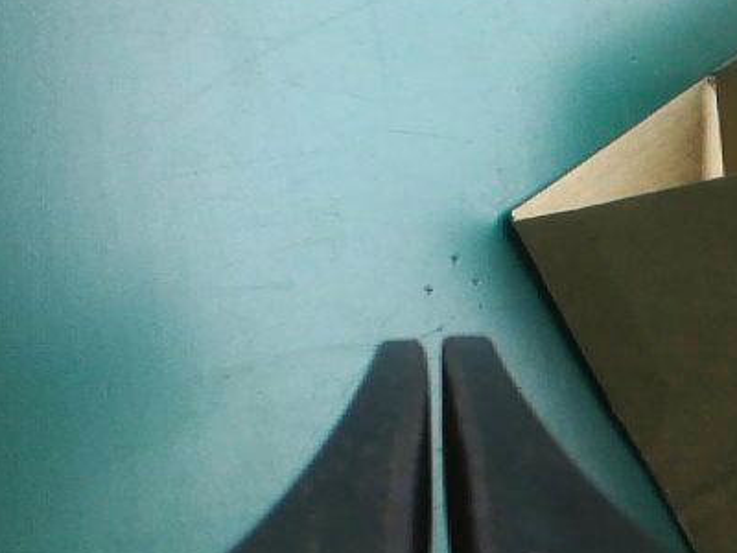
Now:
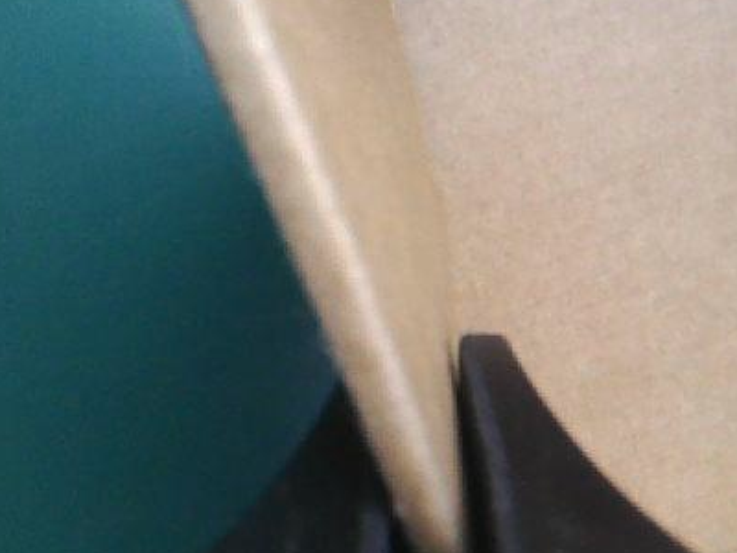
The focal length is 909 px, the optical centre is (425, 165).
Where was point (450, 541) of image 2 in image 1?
moved
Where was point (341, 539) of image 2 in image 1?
on the gripper
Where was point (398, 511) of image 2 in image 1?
on the gripper
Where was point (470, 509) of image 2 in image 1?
on the gripper
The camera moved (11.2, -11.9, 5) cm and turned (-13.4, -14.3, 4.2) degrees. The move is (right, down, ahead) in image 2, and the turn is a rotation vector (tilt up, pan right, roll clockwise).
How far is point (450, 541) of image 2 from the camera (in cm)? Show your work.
Match in image 1: it moved, so can't triangulate
Estimated depth ≈ 8.0 cm
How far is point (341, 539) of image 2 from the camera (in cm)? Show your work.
Match in image 1: it moves with the camera, so can't triangulate
Estimated depth ≈ 7.3 cm
